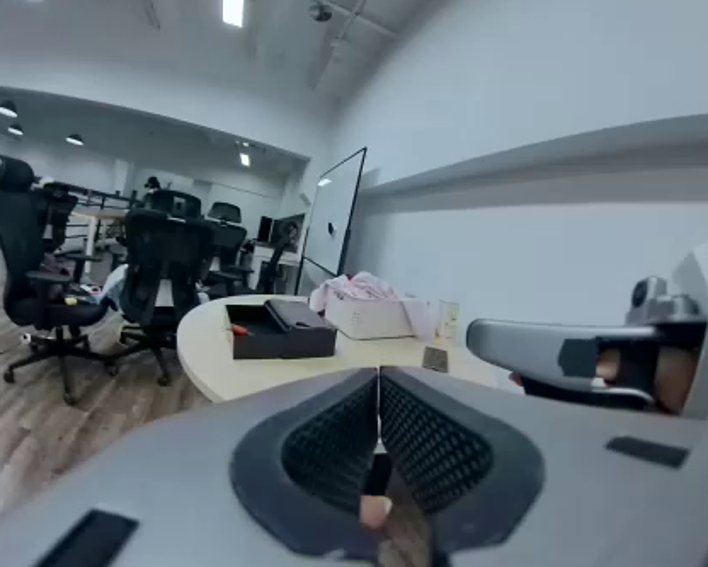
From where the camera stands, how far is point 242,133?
285.1 cm

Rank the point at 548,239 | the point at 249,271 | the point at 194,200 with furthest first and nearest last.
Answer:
the point at 249,271
the point at 194,200
the point at 548,239

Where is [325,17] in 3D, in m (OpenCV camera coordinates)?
(-0.286, -2.177, 1.451)

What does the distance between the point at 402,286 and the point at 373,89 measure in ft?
6.119

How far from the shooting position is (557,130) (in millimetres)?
537

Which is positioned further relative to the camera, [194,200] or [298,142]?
[298,142]

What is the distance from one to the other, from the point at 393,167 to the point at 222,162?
3785 mm

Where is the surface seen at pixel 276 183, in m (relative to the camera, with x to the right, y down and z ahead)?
(-1.440, -1.792, 4.360)

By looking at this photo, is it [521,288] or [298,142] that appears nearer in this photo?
[521,288]

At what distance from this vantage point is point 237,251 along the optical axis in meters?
2.614

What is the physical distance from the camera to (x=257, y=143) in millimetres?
3001

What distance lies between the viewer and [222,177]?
13.002 ft

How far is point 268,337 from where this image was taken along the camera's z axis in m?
0.584

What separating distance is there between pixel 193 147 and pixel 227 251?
261.0 centimetres

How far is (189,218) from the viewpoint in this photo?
1.283 metres

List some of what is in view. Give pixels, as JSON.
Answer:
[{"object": "box", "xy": [281, 334]}]

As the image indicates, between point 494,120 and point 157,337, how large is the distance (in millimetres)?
2205

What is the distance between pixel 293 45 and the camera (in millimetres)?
2240
